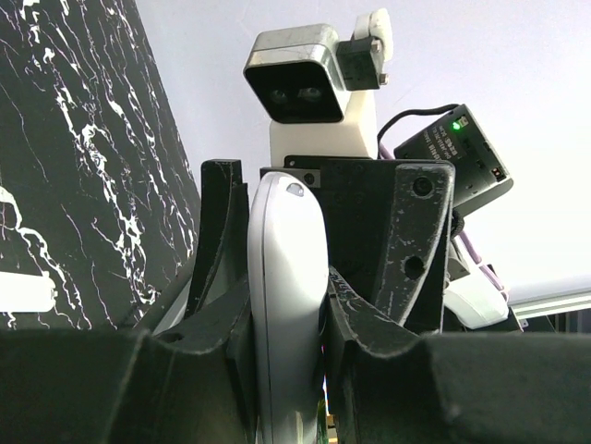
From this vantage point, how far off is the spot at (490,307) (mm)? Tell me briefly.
Around 412 millimetres.
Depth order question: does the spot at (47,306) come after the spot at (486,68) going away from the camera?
No
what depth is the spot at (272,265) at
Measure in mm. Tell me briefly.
Somewhere near 86 millimetres.
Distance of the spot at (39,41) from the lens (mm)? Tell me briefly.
Around 338 millimetres.
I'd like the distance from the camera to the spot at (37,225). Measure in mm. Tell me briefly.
It's about 293 millimetres away.
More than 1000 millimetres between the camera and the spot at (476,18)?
No
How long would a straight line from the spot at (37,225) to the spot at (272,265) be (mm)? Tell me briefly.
The distance is about 293 millimetres.
